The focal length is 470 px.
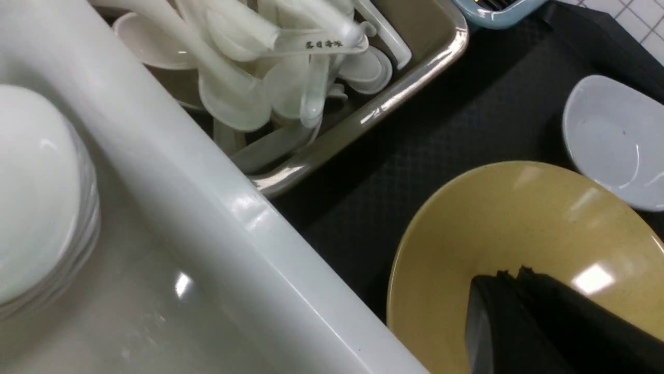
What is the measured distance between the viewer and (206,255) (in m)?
0.255

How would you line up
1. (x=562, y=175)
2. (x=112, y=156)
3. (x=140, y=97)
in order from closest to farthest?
(x=140, y=97)
(x=112, y=156)
(x=562, y=175)

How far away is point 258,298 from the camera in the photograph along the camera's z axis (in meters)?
0.233

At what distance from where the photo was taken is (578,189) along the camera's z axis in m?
0.347

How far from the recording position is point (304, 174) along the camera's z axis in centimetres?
27.4

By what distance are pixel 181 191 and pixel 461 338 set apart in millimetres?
235

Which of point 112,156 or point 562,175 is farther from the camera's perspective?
point 562,175

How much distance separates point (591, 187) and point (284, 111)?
9.03 inches

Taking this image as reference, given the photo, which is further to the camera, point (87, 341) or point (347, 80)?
point (347, 80)

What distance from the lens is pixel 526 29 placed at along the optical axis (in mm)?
493

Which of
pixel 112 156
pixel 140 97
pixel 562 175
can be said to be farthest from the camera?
pixel 562 175

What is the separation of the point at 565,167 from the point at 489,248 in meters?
0.137

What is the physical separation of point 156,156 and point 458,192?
0.199 metres

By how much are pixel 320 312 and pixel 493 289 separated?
0.356 feet

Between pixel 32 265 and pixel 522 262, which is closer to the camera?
pixel 32 265

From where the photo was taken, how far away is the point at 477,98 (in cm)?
44.6

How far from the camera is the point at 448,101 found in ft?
1.432

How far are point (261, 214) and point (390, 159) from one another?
209 millimetres

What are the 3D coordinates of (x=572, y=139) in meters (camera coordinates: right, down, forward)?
(0.218, -0.048, 0.429)

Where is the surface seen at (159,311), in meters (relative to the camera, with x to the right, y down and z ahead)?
(-0.117, 0.080, 0.316)

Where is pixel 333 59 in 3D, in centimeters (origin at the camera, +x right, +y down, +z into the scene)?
(0.0, -9.7, 34.2)

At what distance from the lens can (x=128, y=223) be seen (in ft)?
1.085

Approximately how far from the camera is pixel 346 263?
354mm
